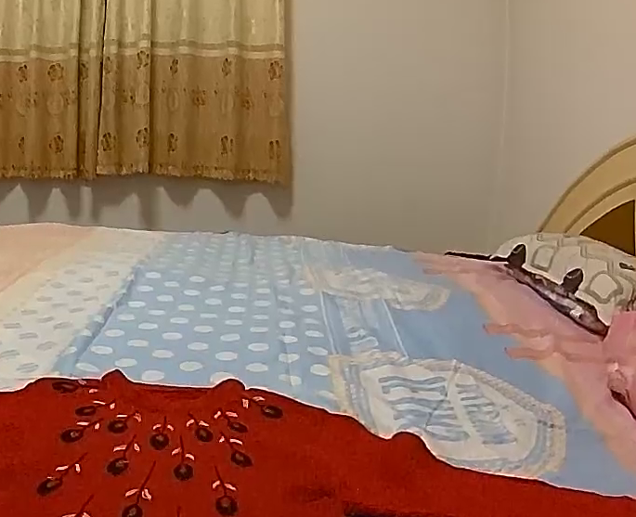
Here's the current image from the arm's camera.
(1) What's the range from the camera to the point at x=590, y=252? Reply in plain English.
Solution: From the viewpoint of this photo, the point at x=590, y=252 is 1.29m away.
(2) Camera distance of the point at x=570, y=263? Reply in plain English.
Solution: The point at x=570, y=263 sits 1.32m from the camera.
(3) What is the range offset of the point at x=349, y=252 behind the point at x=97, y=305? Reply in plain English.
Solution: From the camera, the point at x=349, y=252 is more distant than the point at x=97, y=305 by 0.68m.
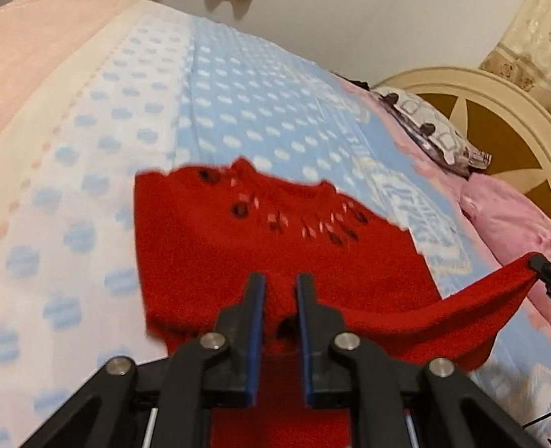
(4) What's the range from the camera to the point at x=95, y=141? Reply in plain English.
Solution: From the viewpoint of this photo, the point at x=95, y=141 is 0.31m away.
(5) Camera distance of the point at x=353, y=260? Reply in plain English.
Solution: The point at x=353, y=260 sits 0.37m from the camera.
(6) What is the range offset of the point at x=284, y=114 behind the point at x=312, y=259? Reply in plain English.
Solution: From the camera, the point at x=284, y=114 is more distant than the point at x=312, y=259 by 0.29m.
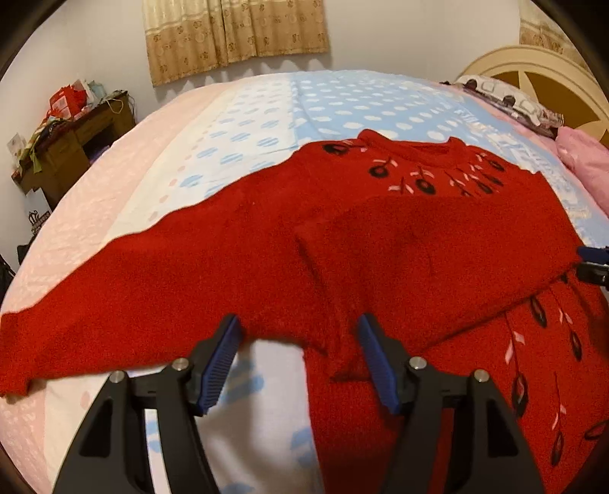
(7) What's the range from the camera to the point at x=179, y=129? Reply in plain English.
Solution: From the viewpoint of this photo, the point at x=179, y=129 is 0.39m away.
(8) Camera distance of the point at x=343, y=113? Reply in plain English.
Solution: The point at x=343, y=113 sits 0.35m from the camera.
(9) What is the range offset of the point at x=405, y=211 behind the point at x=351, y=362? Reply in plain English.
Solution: From the camera, the point at x=405, y=211 is more distant than the point at x=351, y=362 by 0.05m.
